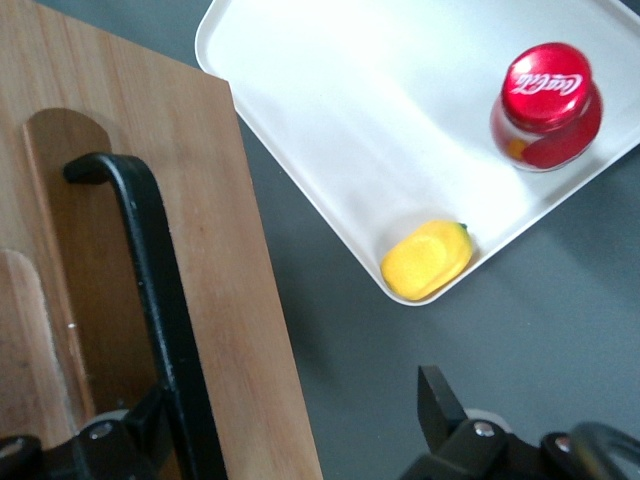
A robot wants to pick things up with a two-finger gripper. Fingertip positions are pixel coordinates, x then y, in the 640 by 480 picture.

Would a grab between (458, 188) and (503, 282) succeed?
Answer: No

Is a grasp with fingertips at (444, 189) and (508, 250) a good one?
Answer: No

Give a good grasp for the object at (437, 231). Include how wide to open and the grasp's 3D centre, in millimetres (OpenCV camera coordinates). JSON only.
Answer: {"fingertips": [[403, 225], [458, 288]], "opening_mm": 71, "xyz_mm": [92, 13, 336]}

